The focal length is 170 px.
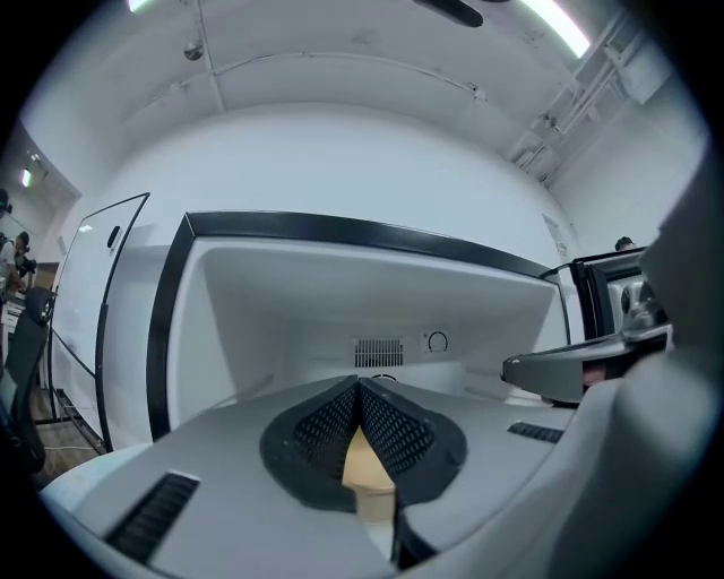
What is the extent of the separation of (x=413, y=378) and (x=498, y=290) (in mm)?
223

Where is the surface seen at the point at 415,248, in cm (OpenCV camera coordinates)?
(3.6, -2.8, 11.0)

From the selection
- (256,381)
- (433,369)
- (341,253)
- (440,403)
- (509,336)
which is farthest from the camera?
(433,369)

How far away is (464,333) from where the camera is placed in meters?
0.313

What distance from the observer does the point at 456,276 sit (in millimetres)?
121

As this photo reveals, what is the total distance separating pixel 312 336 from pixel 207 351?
0.642ft

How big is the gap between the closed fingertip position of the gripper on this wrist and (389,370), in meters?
0.203

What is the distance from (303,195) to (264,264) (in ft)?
1.371

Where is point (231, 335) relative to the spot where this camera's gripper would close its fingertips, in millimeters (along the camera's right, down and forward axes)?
(-118, -15, 10)

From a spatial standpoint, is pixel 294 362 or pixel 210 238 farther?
pixel 294 362

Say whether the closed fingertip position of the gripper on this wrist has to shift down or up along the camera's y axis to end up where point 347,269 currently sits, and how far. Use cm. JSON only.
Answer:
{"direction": "up", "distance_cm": 6.6}

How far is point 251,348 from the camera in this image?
158mm

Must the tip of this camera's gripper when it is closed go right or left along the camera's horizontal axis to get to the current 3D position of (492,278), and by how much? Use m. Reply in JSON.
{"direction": "right", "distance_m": 0.103}

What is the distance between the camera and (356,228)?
105mm

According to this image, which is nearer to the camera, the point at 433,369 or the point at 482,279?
the point at 482,279

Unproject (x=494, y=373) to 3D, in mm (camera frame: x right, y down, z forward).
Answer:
(222, 141, 228)

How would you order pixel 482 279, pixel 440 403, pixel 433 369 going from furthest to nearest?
pixel 433 369, pixel 482 279, pixel 440 403

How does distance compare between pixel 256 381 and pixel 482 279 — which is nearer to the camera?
pixel 482 279

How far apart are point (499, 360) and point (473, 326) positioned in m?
0.083

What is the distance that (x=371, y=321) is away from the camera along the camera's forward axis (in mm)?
306

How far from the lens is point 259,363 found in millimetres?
180

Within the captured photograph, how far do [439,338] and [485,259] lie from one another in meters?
0.239

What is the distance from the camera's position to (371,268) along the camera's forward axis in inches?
4.32

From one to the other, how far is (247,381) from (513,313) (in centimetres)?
35.9

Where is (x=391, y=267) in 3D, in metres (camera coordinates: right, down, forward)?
(0.019, -0.015, 0.110)

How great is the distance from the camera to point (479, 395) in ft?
0.816

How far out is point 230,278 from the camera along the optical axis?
0.341ft
